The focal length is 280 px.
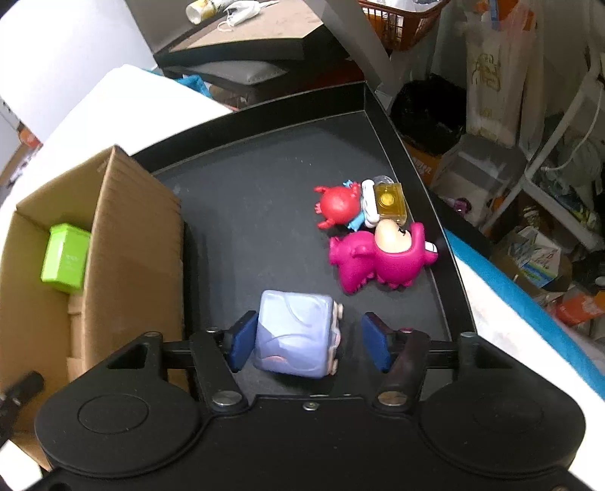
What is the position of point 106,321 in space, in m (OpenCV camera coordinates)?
(-0.101, 0.035, 0.109)

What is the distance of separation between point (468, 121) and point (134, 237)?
528mm

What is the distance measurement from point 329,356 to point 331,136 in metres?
0.187

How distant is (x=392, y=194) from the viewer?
0.185 metres

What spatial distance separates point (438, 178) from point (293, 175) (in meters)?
0.514

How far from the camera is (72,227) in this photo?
0.181 m

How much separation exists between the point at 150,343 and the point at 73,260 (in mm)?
182

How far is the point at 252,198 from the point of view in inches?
8.80

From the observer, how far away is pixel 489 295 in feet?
0.555

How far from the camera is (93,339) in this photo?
0.097 m

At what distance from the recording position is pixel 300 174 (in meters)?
0.225

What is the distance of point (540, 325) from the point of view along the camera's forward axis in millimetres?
159

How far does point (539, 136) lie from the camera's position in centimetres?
33.5

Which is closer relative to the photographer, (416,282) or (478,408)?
(478,408)

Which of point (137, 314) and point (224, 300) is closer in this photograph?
point (137, 314)

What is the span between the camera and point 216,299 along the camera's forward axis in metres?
0.198

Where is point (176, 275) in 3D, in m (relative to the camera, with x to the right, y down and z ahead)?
(-0.092, 0.017, 0.177)

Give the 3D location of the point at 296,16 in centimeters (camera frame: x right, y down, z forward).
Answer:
(-3.0, -48.0, 42.7)

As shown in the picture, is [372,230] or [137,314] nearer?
[137,314]

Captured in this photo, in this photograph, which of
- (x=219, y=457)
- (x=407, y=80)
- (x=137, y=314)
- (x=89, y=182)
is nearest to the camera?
(x=219, y=457)

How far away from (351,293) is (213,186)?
0.488 feet

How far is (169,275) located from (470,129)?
0.519m

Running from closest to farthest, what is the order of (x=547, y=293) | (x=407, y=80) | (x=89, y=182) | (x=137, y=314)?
(x=137, y=314), (x=89, y=182), (x=547, y=293), (x=407, y=80)
